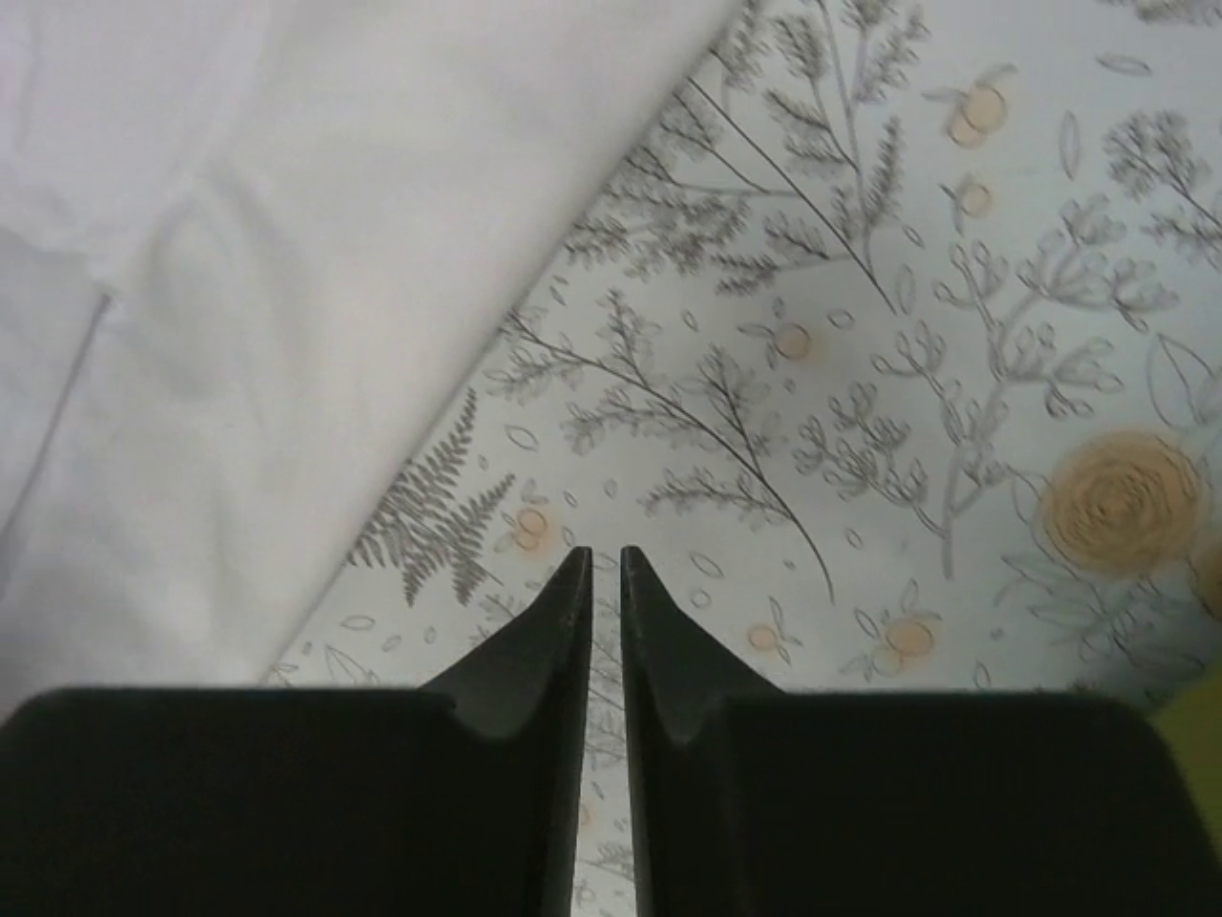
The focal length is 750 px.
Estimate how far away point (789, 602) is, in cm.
22.3
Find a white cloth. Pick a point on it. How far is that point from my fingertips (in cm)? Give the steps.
Where the fingertips would meet: at (604, 563), depth ≈ 14.9 cm
White cloth: at (333, 262), depth ≈ 21.9 cm
Forward = object depth − fingertip depth = 21.9 − 14.9 = 7.0 cm
Right of the fingertips ≈ -8.0 cm
Down from the fingertips ≈ -7.9 cm
Straight-line distance = √(forward² + right² + down²) = √(7.0² + (-8.0)² + (-7.9)²) = 13.2 cm
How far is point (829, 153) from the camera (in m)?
0.185
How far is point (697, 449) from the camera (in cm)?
21.5
